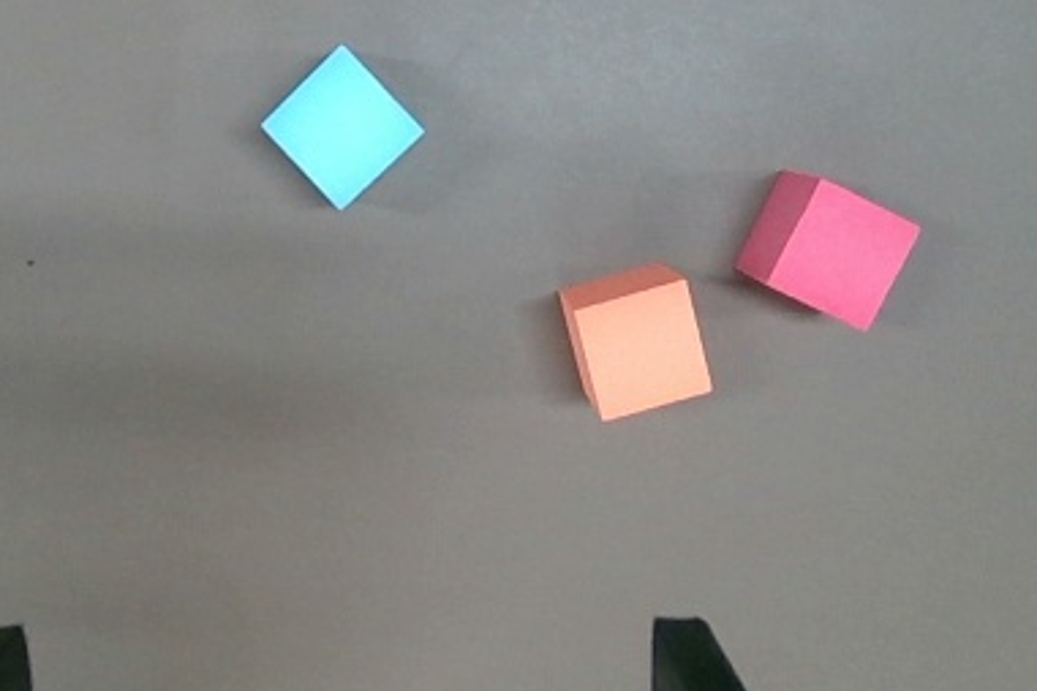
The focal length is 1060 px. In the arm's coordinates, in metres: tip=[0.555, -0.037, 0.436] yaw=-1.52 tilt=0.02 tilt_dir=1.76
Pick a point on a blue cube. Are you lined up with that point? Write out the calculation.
Blue cube: at (341, 129)
Spot straight below the gripper: (398, 271)
Error right in the picture ≈ -0.027 m
Error up in the picture ≈ 0.079 m
Picture right, in the arm's axes = (cos(yaw), sin(yaw)) = (cos(-1.52), sin(-1.52)) = (0.051, -0.999)
Picture up, in the arm's axes = (-sin(yaw), cos(yaw)) = (0.999, 0.051)
Move = error right × picture right + error up × picture up = -0.027 × (0.051, -0.999) + 0.079 × (0.999, 0.051) = (0.078, 0.031) m
New position = tip + move = (0.555, -0.037) + (0.078, 0.031) = (0.633, -0.006) m
Distance to move = √(0.078² + 0.031²) = 0.084 m
Lined up (within 0.02 m)? 0.084 ≥ 0.02, so no
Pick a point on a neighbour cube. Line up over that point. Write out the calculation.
Neighbour cube: at (632, 319)
Spot straight below the gripper: (398, 271)
Error right in the picture ≈ 0.121 m
Error up in the picture ≈ -0.019 m
Picture right, in the arm's axes = (cos(yaw), sin(yaw)) = (cos(-1.52), sin(-1.52)) = (0.051, -0.999)
Picture up, in the arm's axes = (-sin(yaw), cos(yaw)) = (0.999, 0.051)
Move = error right × picture right + error up × picture up = 0.121 × (0.051, -0.999) + (-0.019) × (0.999, 0.051) = (-0.013, -0.122) m
New position = tip + move = (0.555, -0.037) + (-0.013, -0.122) = (0.542, -0.159) m
Distance to move = √((-0.013)² + (-0.122)²) = 0.123 m
Lined up before moving (within 0.02 m)? 0.123 ≥ 0.02, so no
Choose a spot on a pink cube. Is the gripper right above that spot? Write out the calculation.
Pink cube: at (826, 246)
Spot straight below the gripper: (398, 271)
Error right in the picture ≈ 0.222 m
Error up in the picture ≈ 0.018 m
Picture right, in the arm's axes = (cos(yaw), sin(yaw)) = (cos(-1.52), sin(-1.52)) = (0.051, -0.999)
Picture up, in the arm's axes = (-sin(yaw), cos(yaw)) = (0.999, 0.051)
Move = error right × picture right + error up × picture up = 0.222 × (0.051, -0.999) + 0.018 × (0.999, 0.051) = (0.029, -0.221) m
New position = tip + move = (0.555, -0.037) + (0.029, -0.221) = (0.584, -0.258) m
Distance to move = √(0.029² + (-0.221)²) = 0.223 m
Lined up (within 0.02 m)? 0.223 ≥ 0.02, so no
